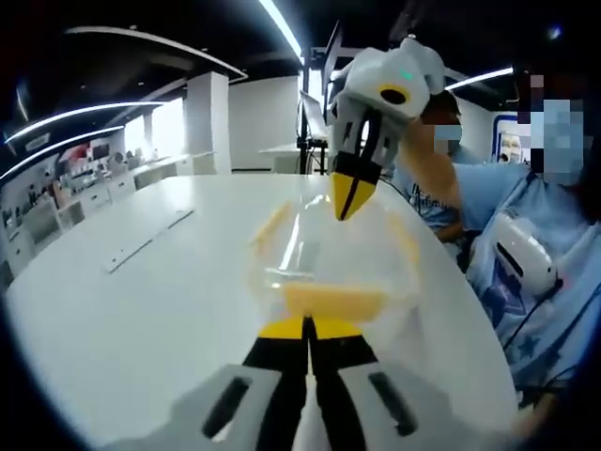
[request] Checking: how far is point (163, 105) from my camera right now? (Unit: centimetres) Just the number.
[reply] 391.1
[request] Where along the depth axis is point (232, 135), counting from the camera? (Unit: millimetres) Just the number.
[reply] 4677
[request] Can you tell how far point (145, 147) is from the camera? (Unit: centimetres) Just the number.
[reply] 419.4
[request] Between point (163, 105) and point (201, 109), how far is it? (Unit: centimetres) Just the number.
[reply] 211.9
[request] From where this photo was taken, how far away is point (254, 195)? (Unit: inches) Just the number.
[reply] 22.0
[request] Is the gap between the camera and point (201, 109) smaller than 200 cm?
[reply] Nope
